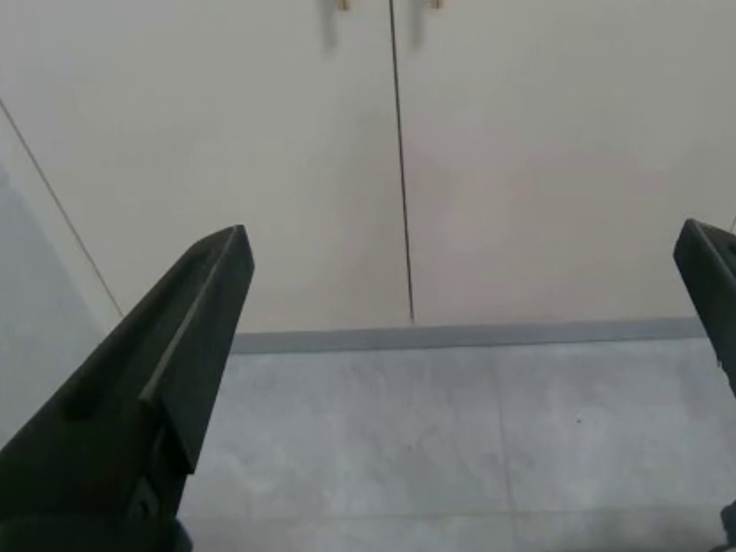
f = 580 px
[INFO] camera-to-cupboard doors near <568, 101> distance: 54 cm
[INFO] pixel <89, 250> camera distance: 69 cm
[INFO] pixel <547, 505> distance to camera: 67 cm
